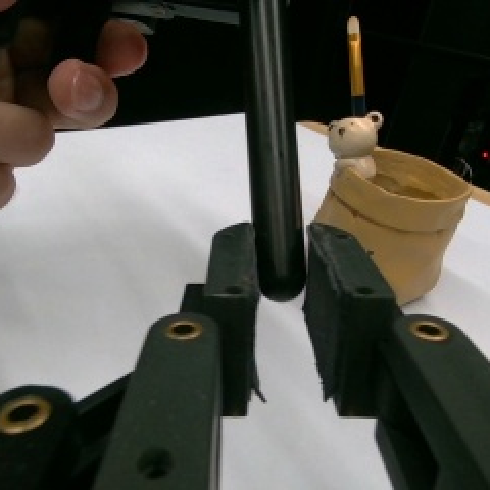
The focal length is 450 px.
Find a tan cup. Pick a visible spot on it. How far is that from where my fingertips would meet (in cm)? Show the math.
Where the fingertips would meet: at (276, 270), depth ≈ 11.2 cm
Tan cup: at (401, 209), depth ≈ 23.1 cm
Ahead = object depth − fingertip depth = 23.1 − 11.2 = 11.9 cm
Right of the fingertips ≈ 7.4 cm
Down from the fingertips ≈ -2.5 cm
Distance = √(ahead² + right² + down²) = √(11.9² + 7.4² + (-2.5)²) = 14.2 cm
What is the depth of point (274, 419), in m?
0.19
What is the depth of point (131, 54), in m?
0.14
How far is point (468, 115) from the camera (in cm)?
179.6
